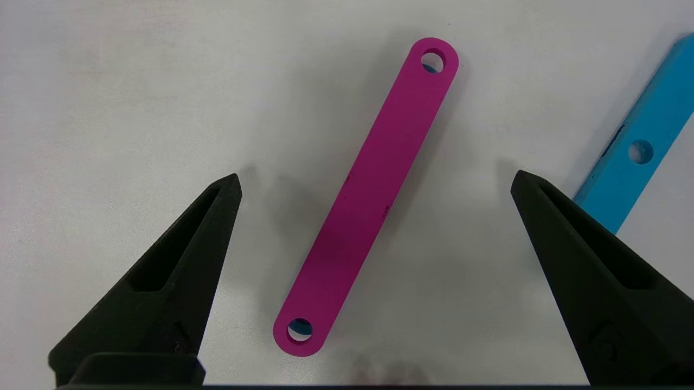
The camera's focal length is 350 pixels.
[request] Length of the pink strip at (358, 214) (longest side)? [centimetres]
[reply] About 13.2 cm
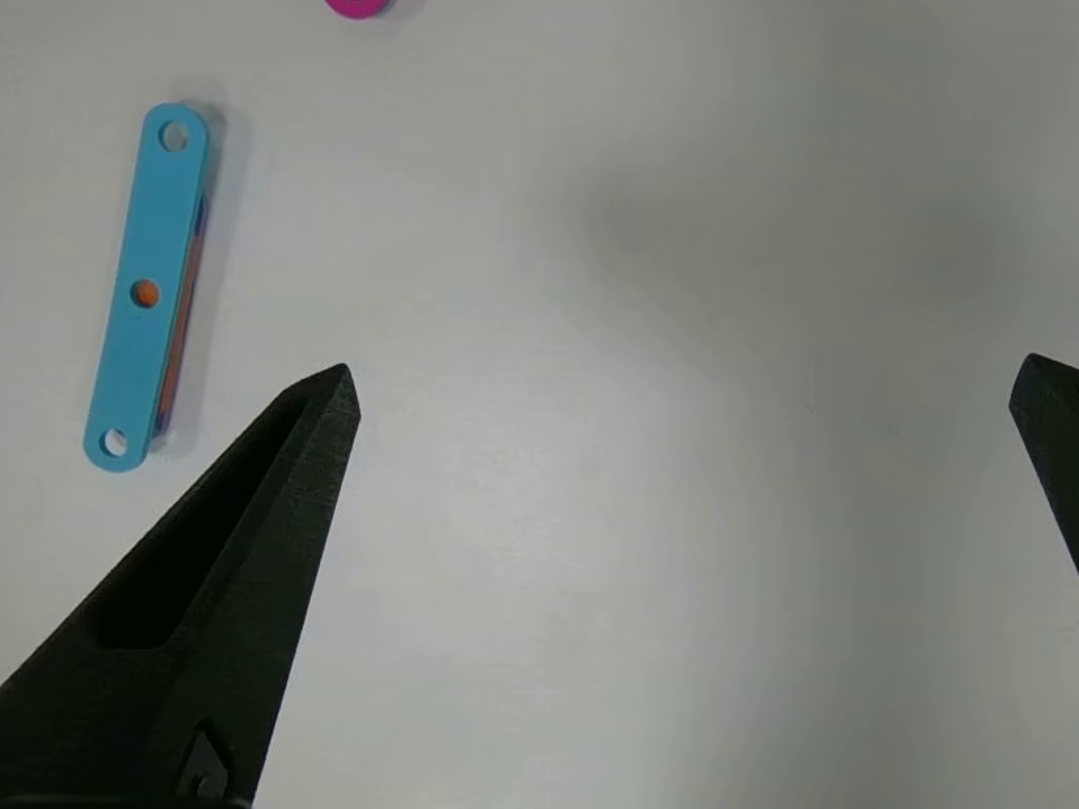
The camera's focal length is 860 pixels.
[request] Length of the blue strip at (161, 222) (longest side)? [centimetres]
[reply] About 11.9 cm
